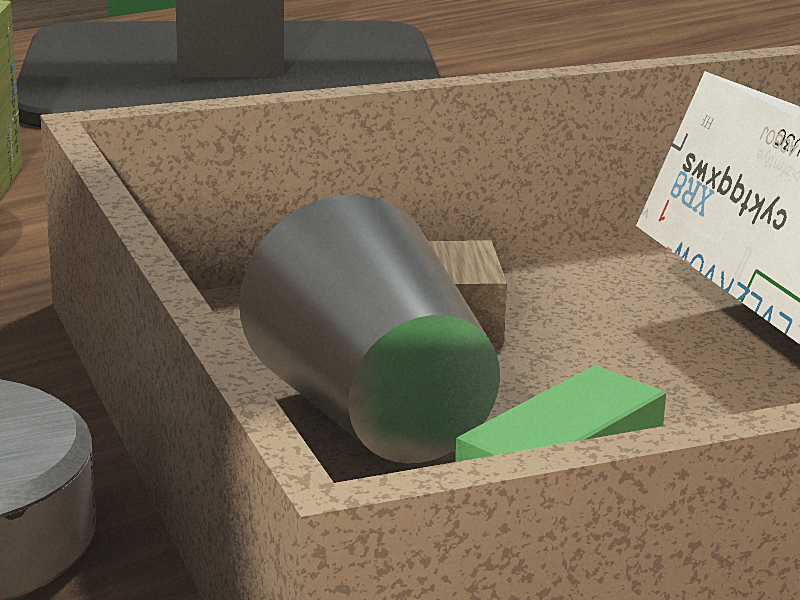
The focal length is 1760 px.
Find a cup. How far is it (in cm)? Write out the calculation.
Location: (369, 327)
Edge pixels: (306, 397), (441, 262)
Size in pixels = √((441 - 306)² + (397 - 262)²) = 191 px
Actual size ≈ 6.0 cm
Distance from the camera = focal length × actual size / size in pixels = 1760 × 6.0 / 191 = 55.3 cm
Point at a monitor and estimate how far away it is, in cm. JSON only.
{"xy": [210, 58], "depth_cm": 90.8}
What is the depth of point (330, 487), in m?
0.40
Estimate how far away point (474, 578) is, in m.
0.41
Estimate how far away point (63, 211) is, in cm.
61.8
